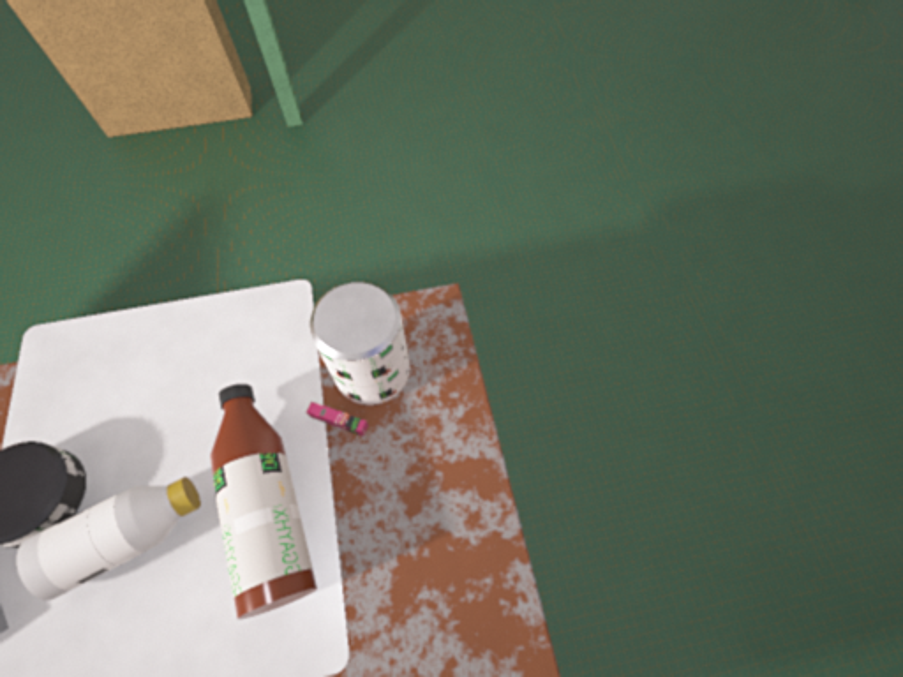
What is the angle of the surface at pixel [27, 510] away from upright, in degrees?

90

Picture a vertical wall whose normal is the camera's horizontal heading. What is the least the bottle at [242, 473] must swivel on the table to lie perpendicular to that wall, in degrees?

21

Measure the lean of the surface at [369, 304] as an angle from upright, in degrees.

90

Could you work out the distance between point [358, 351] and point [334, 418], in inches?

4

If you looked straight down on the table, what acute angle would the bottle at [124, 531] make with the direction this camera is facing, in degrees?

61

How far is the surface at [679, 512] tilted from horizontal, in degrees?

0

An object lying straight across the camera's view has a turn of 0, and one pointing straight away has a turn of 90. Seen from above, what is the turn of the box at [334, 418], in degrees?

20

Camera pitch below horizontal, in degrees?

63

